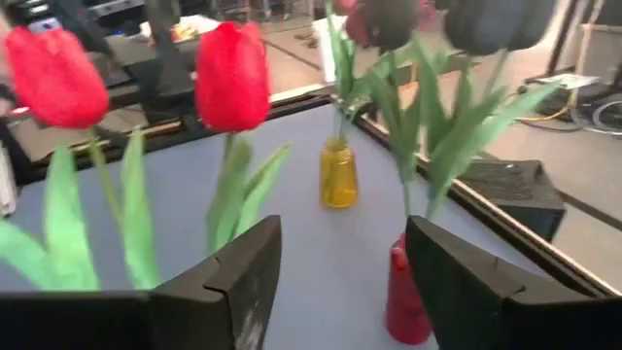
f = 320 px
**Looking at the image, how far left or right of the fingertips is the pink vase @ <406, 322>? Use millimeters. Tell me briefly.**
Around 85 mm right.

**Advance the TCP 70 mm along its approach direction: would it remain short of the pink vase @ <406, 322>?**
Yep.

**Suppose you drive the end effector forward by 600 mm. Would you still come up short of the yellow vase @ <337, 165>?**
Nope.

**Sighting down the gripper, is the yellow vase @ <337, 165> within 42 mm of that line?**
Nope.

